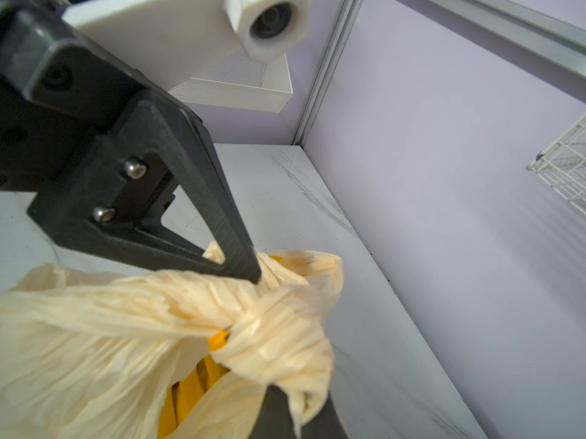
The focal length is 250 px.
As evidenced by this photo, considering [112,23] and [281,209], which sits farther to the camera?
[281,209]

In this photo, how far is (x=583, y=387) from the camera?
294 millimetres

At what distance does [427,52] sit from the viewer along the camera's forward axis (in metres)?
0.400

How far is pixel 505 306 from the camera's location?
349 millimetres

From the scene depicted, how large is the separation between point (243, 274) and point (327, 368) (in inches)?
1.81

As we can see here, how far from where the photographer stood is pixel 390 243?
1.645 feet

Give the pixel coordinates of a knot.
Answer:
[273, 326]

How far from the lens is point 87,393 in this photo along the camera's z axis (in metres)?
0.080

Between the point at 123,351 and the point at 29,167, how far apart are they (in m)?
0.068

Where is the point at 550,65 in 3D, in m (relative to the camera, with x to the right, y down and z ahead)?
(0.302, -0.169, 0.283)

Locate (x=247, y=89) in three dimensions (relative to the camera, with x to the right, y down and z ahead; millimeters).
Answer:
(-77, -203, 405)

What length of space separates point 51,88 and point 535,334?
1.624 feet

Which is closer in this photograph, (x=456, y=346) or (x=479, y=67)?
(x=479, y=67)

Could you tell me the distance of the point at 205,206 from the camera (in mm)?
98

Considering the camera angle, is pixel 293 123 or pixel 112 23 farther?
pixel 293 123

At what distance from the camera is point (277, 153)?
64.3cm

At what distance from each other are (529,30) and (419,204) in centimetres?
24.6

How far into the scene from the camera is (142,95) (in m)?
0.086
